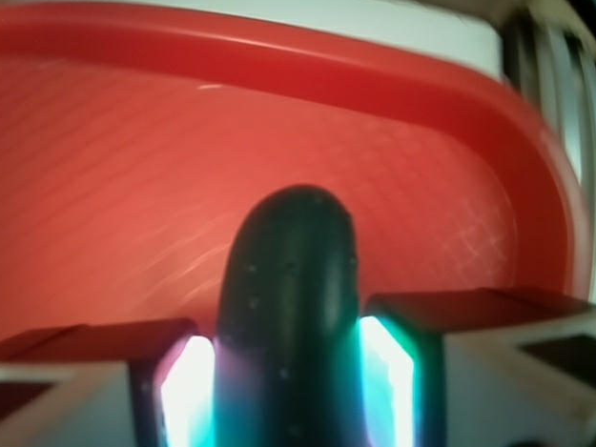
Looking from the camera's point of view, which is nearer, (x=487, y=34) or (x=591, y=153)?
(x=591, y=153)

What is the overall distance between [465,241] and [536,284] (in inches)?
1.05

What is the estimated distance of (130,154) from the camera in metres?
0.107

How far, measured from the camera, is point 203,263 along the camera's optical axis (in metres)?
0.103

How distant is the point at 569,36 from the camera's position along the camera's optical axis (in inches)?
4.85

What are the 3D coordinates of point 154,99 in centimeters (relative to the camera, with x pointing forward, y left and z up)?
(11.1, 5.2, 4.5)

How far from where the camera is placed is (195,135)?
0.359 ft

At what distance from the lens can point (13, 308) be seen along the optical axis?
0.315ft

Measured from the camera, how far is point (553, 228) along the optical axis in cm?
10.1

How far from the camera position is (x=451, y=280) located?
0.108 meters

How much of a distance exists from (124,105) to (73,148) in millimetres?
24

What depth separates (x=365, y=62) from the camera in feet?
0.333

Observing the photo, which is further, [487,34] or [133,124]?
[487,34]

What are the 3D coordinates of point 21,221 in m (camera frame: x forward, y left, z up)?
(0.101, 0.097, 0.001)

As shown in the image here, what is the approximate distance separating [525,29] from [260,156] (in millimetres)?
129

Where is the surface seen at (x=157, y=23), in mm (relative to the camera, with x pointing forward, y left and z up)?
(98, 46, 66)

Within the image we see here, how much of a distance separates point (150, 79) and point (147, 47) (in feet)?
0.038

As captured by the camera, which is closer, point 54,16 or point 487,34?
point 54,16

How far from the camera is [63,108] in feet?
0.354

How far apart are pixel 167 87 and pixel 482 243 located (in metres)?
0.126
